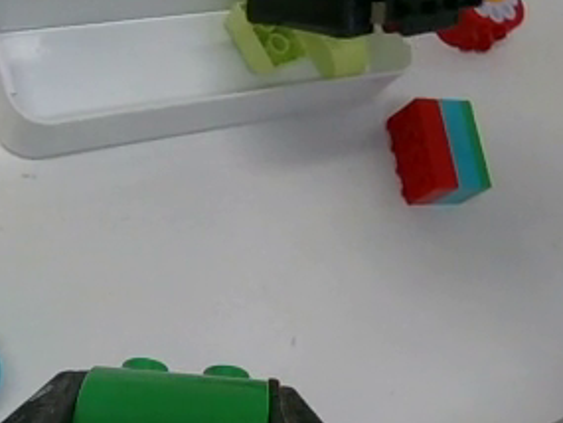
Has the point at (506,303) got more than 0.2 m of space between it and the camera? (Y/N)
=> Y.
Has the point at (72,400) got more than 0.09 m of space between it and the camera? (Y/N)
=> Y.
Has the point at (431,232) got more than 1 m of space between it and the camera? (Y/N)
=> N.
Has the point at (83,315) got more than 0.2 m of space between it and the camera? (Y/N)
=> Y.
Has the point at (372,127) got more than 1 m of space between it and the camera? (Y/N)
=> N.
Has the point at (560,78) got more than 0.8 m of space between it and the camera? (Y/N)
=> N.
